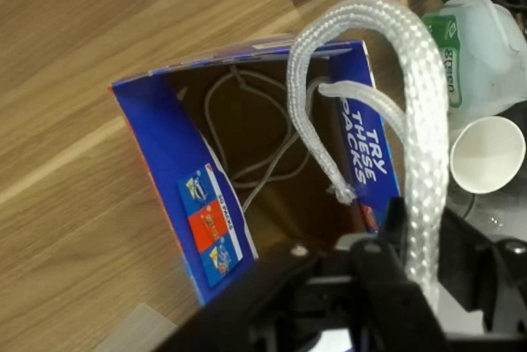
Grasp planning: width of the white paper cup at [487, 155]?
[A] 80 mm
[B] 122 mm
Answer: A
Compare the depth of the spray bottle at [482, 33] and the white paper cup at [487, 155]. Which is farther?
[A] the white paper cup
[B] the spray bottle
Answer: A
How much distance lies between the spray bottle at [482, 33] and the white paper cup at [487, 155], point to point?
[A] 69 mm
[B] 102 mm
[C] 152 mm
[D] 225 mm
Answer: C
